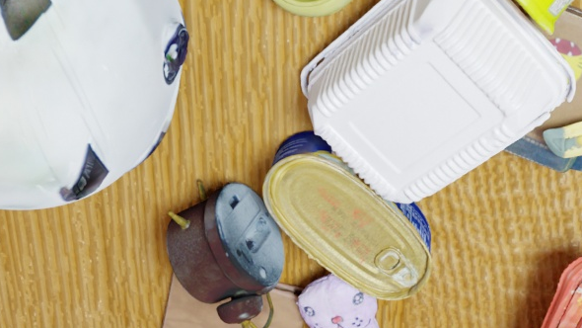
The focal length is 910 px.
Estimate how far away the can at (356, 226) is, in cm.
68.8
